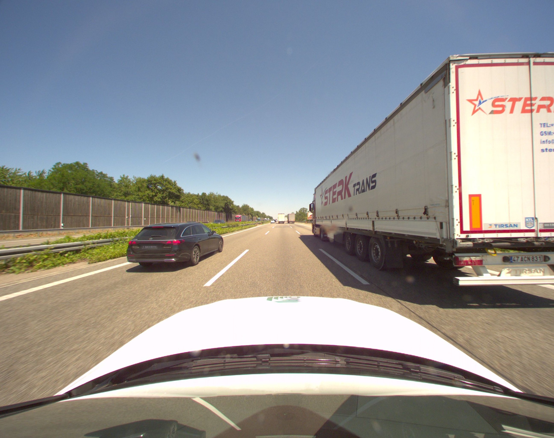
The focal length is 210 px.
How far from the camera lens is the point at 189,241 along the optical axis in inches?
269

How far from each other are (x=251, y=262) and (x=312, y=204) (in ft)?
39.8

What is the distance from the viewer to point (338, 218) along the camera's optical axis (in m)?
9.96

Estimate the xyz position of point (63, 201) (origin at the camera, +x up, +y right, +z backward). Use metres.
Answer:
(2.07, -28.38, -27.10)

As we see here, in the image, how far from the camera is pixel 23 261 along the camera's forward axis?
6.82 metres

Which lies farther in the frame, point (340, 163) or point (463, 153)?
point (340, 163)

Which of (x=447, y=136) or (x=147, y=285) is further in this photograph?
(x=147, y=285)

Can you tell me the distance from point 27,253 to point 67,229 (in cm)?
2588

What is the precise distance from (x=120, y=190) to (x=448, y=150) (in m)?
52.0

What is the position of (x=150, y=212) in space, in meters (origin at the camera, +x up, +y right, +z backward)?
(1.13, -27.40, -43.44)

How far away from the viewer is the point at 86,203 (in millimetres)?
30239

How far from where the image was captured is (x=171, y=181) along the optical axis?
177 feet

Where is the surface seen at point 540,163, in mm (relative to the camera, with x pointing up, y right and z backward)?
(576, 2823, -2252)

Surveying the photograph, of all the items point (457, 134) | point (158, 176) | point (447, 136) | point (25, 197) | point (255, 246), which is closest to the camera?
point (457, 134)

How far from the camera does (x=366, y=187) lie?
6.50 meters

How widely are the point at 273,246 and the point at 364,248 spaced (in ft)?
18.5

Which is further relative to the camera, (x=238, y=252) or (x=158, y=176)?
(x=158, y=176)

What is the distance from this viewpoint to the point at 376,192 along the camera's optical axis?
5.83m

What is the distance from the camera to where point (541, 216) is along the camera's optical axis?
2.25 m

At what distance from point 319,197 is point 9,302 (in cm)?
1384

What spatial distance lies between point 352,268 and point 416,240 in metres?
2.11

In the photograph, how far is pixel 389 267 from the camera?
5402mm

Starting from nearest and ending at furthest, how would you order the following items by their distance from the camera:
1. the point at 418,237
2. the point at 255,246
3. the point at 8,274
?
1. the point at 418,237
2. the point at 8,274
3. the point at 255,246
